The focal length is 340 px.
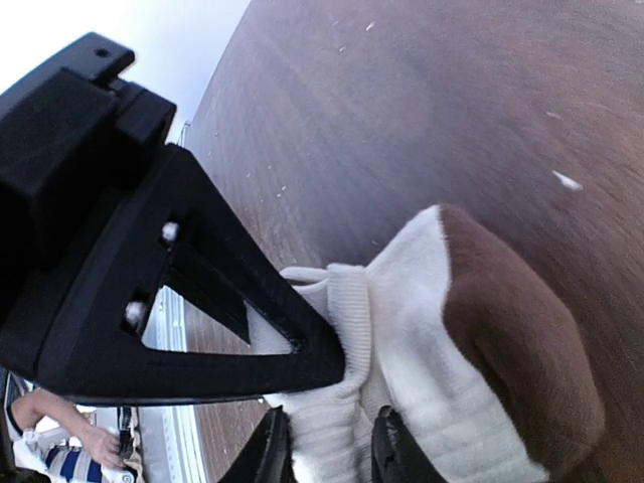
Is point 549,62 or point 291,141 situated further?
point 291,141

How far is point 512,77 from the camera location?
0.260 feet

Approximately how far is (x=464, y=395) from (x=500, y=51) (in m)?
0.097

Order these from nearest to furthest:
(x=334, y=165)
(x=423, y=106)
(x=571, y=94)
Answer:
(x=571, y=94) < (x=423, y=106) < (x=334, y=165)

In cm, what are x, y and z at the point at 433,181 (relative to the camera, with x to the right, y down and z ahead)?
(3.2, -1.7, 9.9)

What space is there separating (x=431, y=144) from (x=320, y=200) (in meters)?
0.059

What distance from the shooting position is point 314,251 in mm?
143

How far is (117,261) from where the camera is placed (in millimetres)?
59

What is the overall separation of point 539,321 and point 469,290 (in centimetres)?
1.9

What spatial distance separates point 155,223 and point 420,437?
85 millimetres

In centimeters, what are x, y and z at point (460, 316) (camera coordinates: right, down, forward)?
(3.2, 1.8, 7.6)

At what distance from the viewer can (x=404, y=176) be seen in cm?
10.9

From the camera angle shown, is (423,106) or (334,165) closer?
(423,106)

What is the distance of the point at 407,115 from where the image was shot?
0.369 feet

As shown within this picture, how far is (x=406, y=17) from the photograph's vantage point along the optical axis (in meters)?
0.121

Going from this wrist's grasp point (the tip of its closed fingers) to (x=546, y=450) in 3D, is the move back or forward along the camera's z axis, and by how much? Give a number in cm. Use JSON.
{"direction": "back", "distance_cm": 3.8}

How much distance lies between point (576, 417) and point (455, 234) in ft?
0.175

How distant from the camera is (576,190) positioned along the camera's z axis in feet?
0.206

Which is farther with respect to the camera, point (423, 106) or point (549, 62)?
point (423, 106)

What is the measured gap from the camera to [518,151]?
0.251 ft

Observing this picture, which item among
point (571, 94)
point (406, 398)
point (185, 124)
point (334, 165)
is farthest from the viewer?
point (185, 124)

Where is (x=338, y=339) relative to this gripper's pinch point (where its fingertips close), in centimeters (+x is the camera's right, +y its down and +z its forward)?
(0.2, -2.4, 1.0)

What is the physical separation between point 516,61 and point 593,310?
6.9 centimetres

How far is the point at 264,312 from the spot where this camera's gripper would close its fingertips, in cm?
3.9

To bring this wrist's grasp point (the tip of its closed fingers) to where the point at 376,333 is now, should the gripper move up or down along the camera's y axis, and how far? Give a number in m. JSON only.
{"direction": "up", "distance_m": 0.027}

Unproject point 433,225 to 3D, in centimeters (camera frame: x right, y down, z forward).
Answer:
(2.8, -0.4, 8.8)

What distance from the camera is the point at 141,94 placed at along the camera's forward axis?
0.065 metres
